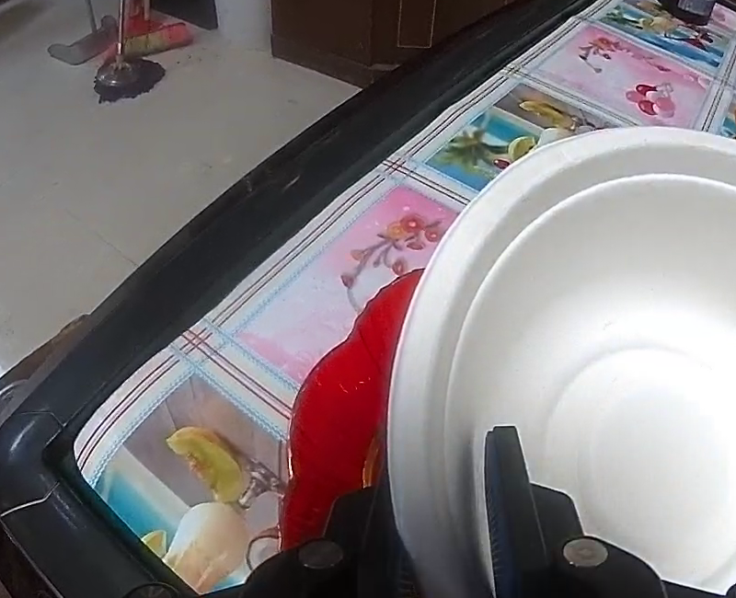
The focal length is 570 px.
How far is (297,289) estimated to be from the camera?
25.9 centimetres

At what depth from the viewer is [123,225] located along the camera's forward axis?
1.33 meters

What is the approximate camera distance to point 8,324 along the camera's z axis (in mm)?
1146

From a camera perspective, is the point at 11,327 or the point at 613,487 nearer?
the point at 613,487

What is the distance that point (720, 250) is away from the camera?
0.13 metres

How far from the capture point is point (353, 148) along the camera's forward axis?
1.060ft

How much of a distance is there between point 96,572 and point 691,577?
0.20 meters

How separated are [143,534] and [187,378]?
68mm

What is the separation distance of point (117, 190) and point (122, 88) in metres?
0.54

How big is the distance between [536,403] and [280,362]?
0.423 ft

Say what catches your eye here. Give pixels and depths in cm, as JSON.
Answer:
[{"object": "white plate", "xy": [672, 375], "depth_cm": 14.1}]

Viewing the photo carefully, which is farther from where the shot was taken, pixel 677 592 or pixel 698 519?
pixel 698 519

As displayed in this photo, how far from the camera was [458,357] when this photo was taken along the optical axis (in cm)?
10.7

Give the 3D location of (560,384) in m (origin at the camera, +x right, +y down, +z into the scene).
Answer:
(0.048, 0.022, 0.136)

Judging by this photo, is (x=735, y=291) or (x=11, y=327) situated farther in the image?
(x=11, y=327)

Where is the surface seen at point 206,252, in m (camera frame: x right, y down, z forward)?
(-0.080, -0.023, 0.271)

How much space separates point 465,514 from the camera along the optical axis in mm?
95

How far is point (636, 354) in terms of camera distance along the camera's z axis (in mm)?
142
